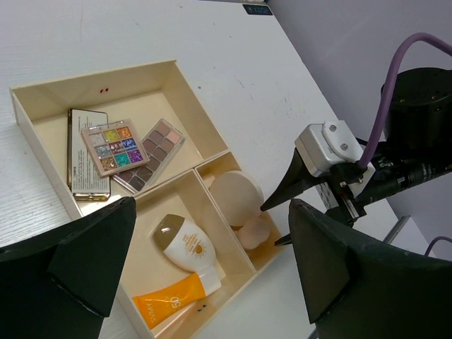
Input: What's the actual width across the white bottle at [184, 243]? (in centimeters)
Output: Approx. 5.9 cm.
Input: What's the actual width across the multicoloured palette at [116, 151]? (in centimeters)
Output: Approx. 6.8 cm.
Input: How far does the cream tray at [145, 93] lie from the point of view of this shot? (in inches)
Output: Approx. 18.2 in.
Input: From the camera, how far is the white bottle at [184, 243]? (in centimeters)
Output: Approx. 37.6 cm.
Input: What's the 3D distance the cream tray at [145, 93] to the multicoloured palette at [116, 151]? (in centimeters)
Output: Approx. 13.1 cm.
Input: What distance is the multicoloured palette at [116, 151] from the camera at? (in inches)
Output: Approx. 15.0 in.
